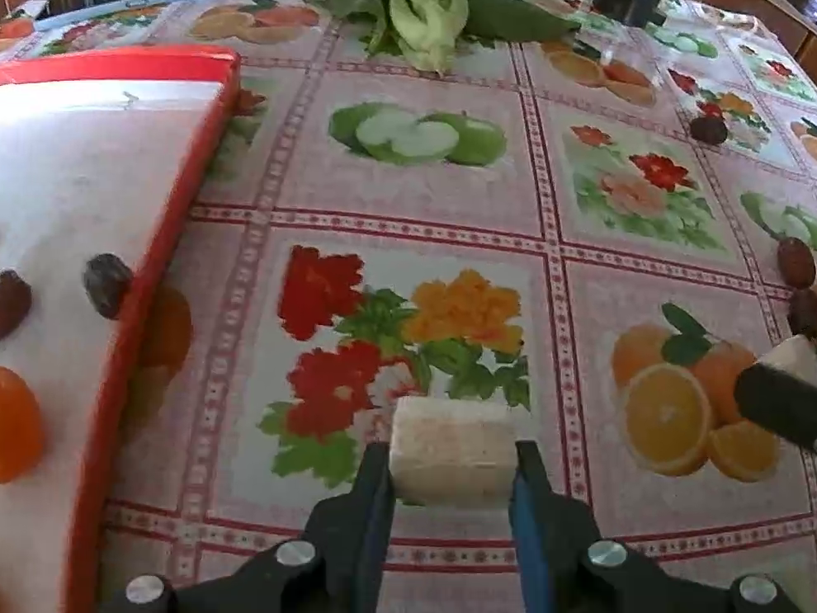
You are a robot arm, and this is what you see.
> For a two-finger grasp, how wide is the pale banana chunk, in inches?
1.1
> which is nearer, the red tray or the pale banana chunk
pale banana chunk
